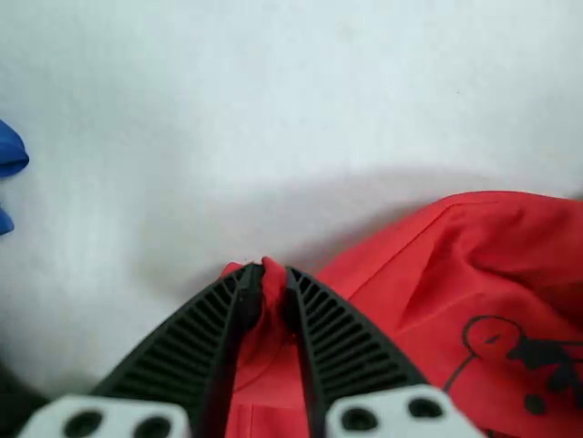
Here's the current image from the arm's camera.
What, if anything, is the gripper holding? The gripper is pinching a bit of red fabric between its black ridged fingers.
What's the straight distance from the spot at 387,32 over to the spot at 476,247? Report lengths in centimeters. ~10.1 cm.
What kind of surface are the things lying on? A plain, whitish surface
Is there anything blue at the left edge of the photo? Yes, something blue is partly in view
From the spot at 393,74, how far is the red shirt @ 474,275? Report lengths in centimeters. ~9.3 cm.
Could you estimate how far the red shirt @ 474,275 is from the camera? Report lengths in centimeters. ~17.9 cm.
what depth is the spot at 184,205 at
Report lengths in centimeters. ~18.6 cm.
